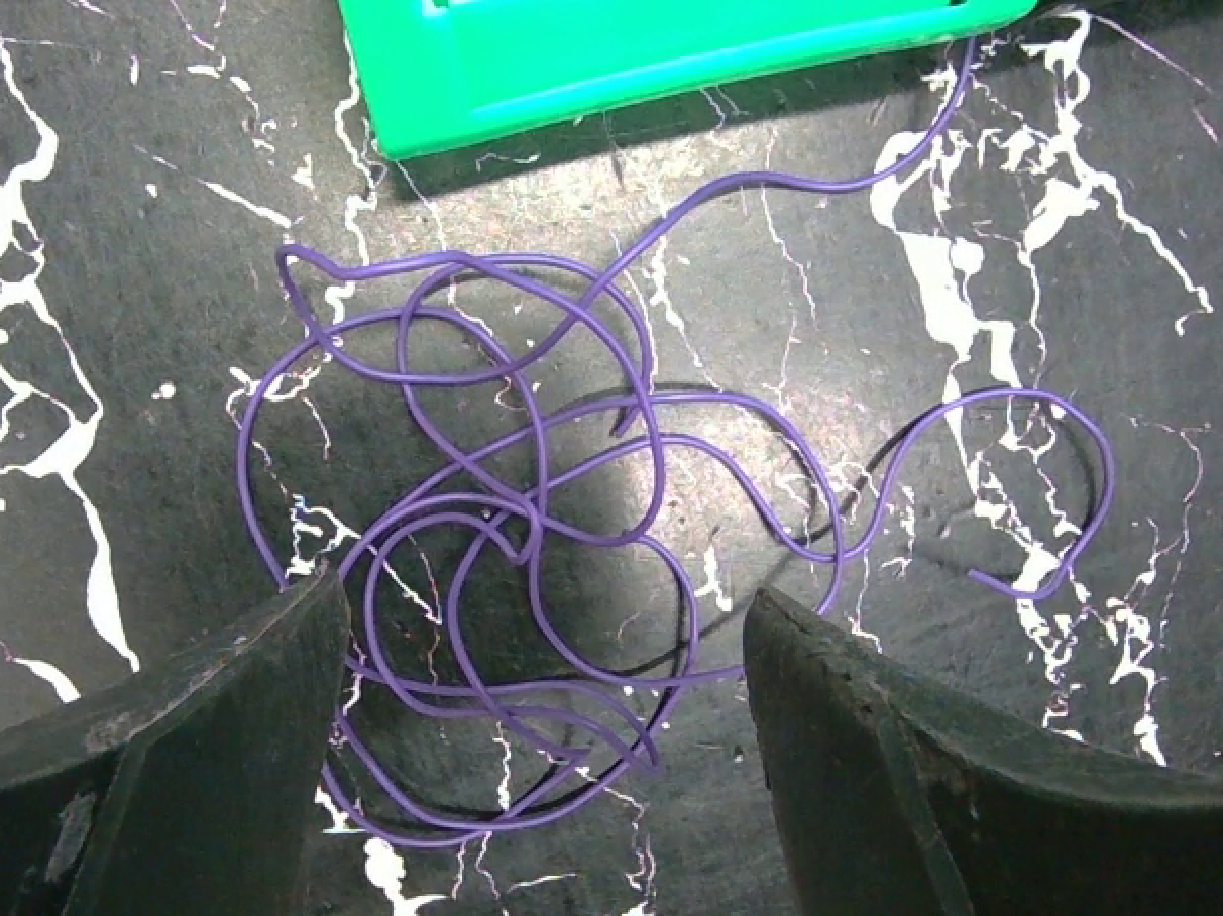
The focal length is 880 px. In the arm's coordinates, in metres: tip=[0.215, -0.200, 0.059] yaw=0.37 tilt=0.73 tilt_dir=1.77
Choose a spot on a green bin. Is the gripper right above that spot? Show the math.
Green bin: pixel (620, 71)
Going straight down, the gripper lands at: (522, 563)
Error right in the image ≈ 0.016 m
Error up in the image ≈ 0.087 m
Image right, in the arm's axes = (cos(yaw), sin(yaw)) = (cos(0.37), sin(0.37)) = (0.932, 0.362)
Image up, in the arm's axes = (-sin(yaw), cos(yaw)) = (-0.362, 0.932)
Move = error right × image right + error up × image up = 0.016 × (0.932, 0.362) + 0.087 × (-0.362, 0.932) = (-0.017, 0.087) m
Goal = tip + move = (0.215, -0.200) + (-0.017, 0.087) = (0.198, -0.113) m
Length of the move = √((-0.017)² + 0.087²) = 0.089 m
Lined up (within 0.02 m)? 0.089 ≥ 0.02, so no
